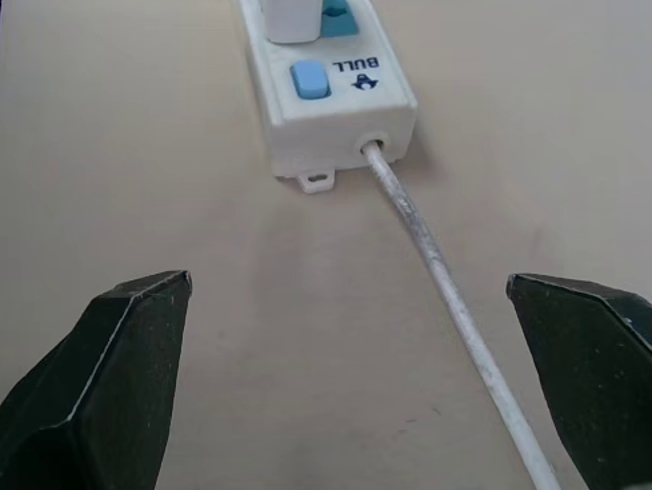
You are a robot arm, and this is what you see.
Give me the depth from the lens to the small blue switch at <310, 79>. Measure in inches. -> Approximately 7.6 inches.
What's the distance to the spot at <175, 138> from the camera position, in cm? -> I'd estimate 22.4 centimeters.
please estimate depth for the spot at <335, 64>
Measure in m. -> I'd estimate 0.204 meters.
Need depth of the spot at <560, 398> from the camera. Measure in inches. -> Approximately 3.4 inches.
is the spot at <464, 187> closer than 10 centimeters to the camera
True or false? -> false
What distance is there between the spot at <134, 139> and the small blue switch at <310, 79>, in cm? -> Close to 8.2 centimeters.
